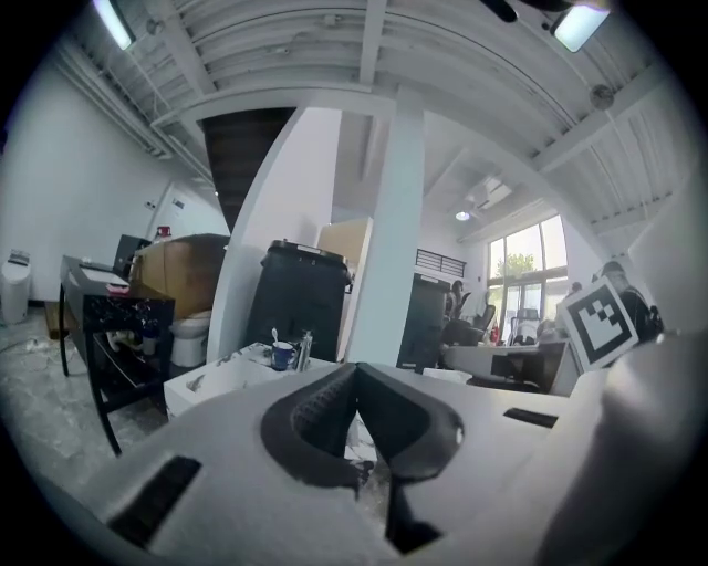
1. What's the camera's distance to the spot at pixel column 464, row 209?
5.158 metres
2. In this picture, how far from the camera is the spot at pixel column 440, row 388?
0.068 metres
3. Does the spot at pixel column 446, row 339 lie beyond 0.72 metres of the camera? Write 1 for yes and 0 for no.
1
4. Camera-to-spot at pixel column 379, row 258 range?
0.721 metres
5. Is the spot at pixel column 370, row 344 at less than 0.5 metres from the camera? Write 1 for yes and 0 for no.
0
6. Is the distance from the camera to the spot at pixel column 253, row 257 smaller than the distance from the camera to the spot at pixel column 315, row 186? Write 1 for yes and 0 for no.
1
